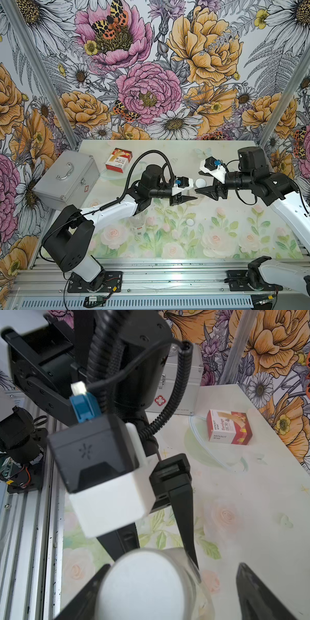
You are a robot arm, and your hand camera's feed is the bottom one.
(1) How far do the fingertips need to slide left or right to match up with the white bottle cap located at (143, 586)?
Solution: left 1.3 centimetres
